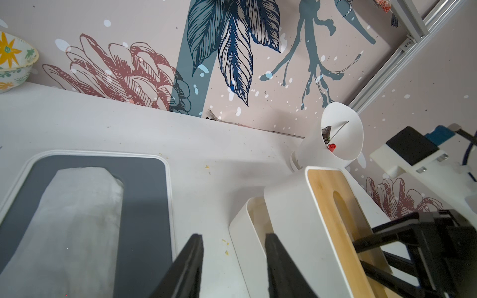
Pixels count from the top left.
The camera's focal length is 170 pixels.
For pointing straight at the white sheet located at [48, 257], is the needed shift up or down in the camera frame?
Down
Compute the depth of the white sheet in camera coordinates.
0.158 m
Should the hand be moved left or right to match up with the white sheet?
Left
